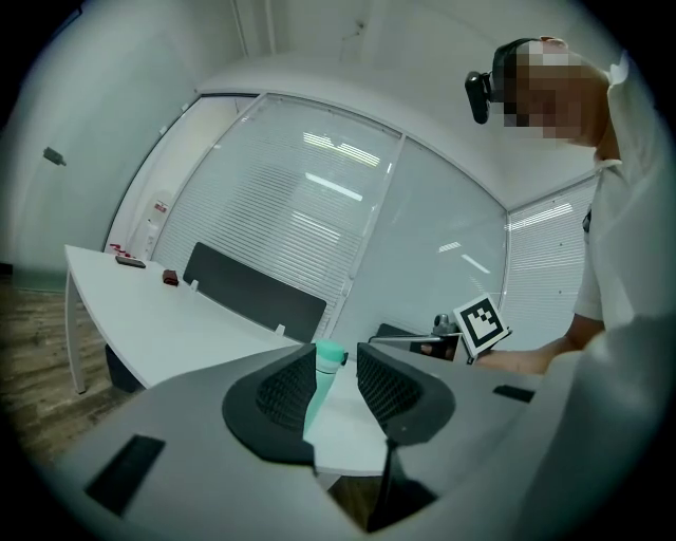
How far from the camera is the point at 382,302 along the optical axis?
0.874m

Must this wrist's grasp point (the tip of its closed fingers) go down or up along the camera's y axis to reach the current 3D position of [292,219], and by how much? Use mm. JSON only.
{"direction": "up", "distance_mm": 326}

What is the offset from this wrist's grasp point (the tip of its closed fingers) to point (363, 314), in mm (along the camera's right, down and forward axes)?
(135, 204, 744)

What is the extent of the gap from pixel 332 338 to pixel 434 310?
2.189ft

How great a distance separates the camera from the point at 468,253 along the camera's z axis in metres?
1.002

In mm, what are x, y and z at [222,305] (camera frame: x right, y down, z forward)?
(-618, 205, 735)

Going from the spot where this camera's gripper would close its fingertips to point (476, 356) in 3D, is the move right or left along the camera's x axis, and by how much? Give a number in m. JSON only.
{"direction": "right", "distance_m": 0.165}

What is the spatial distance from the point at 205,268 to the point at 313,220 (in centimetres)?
66.6

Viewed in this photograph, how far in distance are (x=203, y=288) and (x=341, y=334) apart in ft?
2.647

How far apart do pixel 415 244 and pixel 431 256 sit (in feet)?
0.453

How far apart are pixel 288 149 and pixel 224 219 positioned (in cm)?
62.0

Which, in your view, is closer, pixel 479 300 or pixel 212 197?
pixel 479 300

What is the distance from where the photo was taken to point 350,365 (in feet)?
2.449

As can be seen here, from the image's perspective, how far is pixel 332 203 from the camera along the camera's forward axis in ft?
2.948

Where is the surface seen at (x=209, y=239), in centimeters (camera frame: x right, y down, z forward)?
(-75.2, -16.7, 78.4)

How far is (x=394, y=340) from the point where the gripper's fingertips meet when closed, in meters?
0.119

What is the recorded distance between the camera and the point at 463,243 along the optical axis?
3.293ft

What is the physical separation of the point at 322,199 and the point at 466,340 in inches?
36.32

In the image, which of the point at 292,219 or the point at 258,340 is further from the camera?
the point at 292,219

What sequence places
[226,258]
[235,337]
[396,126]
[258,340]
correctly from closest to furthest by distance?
[235,337] → [258,340] → [226,258] → [396,126]

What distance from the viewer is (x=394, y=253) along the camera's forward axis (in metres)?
0.915

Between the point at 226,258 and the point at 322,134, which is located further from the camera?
the point at 322,134

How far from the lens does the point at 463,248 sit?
39.29 inches

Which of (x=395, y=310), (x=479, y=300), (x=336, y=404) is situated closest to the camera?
(x=479, y=300)

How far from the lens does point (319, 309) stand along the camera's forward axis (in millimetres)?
794

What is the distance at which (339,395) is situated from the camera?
46.3cm

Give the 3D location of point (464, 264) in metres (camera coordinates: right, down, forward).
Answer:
(0.919, -0.022, 0.985)
